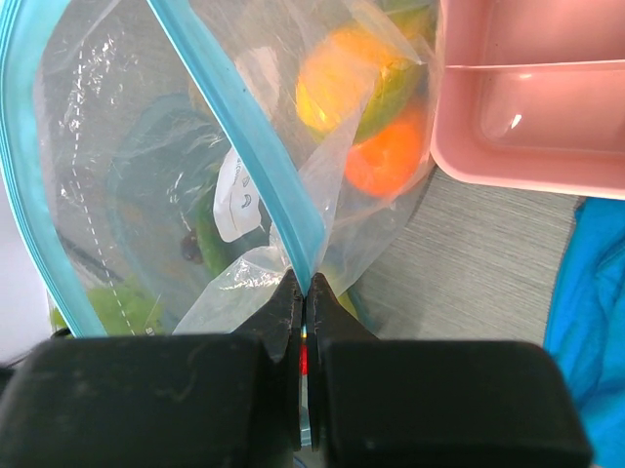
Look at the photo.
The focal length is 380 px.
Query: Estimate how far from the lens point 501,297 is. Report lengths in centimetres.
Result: 31.7 cm
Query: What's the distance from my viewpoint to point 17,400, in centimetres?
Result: 3.2 cm
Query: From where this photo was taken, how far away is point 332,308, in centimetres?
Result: 10.2 cm
